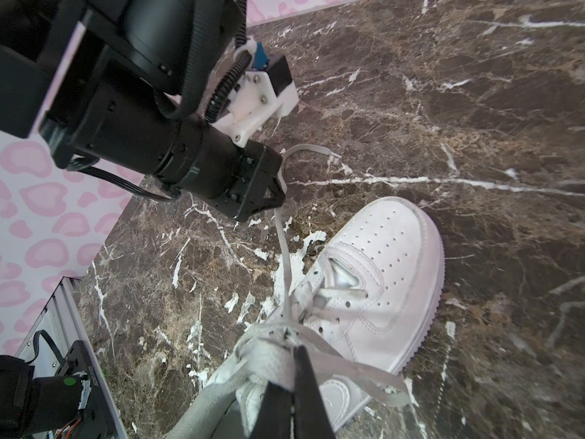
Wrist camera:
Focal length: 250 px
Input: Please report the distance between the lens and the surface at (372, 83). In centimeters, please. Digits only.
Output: 33.4
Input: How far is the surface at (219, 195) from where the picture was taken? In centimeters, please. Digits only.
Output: 21.5
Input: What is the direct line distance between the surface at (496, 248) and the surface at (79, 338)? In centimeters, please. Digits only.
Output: 64.4
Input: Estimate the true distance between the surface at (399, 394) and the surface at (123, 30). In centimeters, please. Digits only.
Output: 27.2
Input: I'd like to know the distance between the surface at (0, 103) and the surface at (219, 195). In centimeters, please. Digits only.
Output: 12.9
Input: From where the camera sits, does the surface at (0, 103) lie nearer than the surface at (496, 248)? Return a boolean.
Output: True
